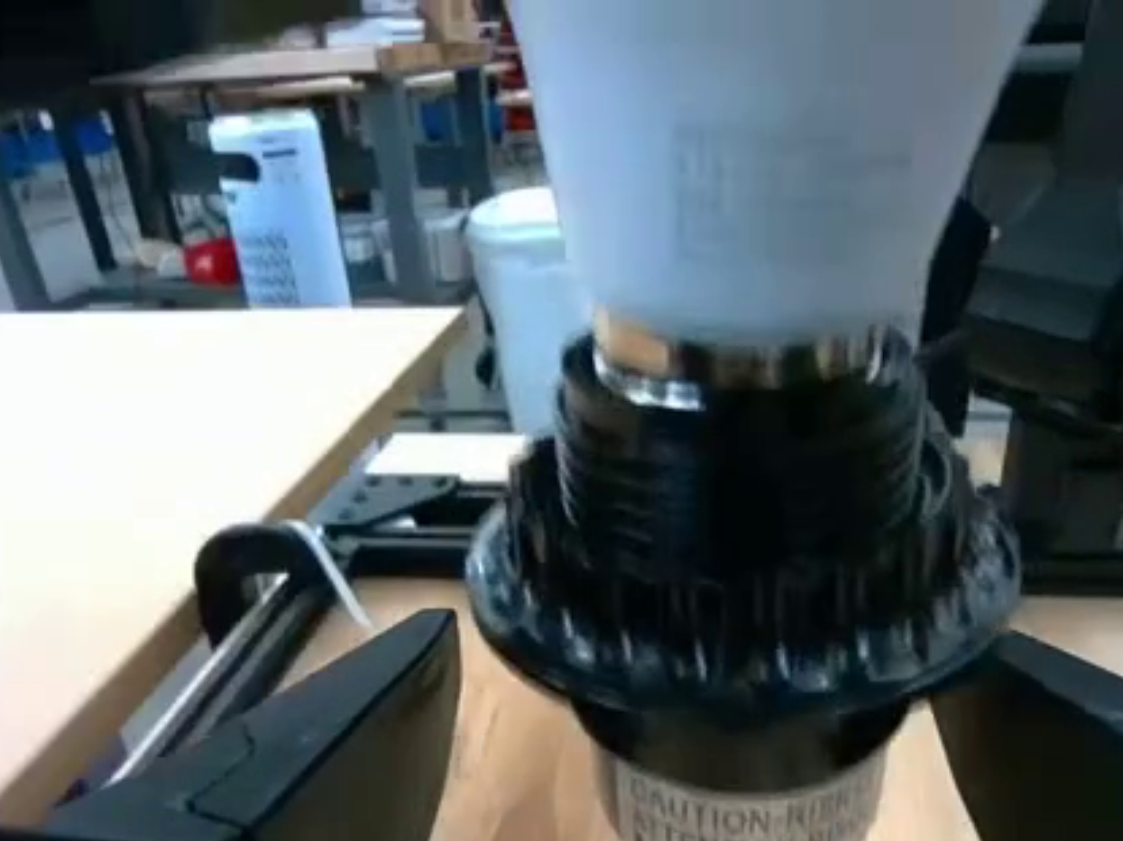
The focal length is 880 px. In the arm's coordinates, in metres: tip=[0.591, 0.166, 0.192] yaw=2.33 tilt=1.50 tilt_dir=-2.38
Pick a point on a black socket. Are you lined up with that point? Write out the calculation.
Black socket: at (745, 571)
Where the gripper would land, going straight down: below the image
Error right in the image ≈ 0.001 m
Error up in the image ≈ -0.028 m, ignoring height (the point only appears above the landing spot because of the viewpoint)
Image right, in the arm's axes = (cos(yaw), sin(yaw)) = (cos(2.33), sin(2.33)) = (-0.688, 0.725)
Image up, in the arm's axes = (-sin(yaw), cos(yaw)) = (-0.725, -0.688)
Move = error right × image right + error up × image up = 0.001 × (-0.688, 0.725) + (-0.028) × (-0.725, -0.688) = (0.020, 0.020) m
Target = tip + move = (0.591, 0.166) + (0.020, 0.020) = (0.611, 0.186) m
Length of the move = √(0.020² + 0.020²) = 0.028 m
Lined up (within 0.02 m)? 0.028 ≥ 0.02, so no
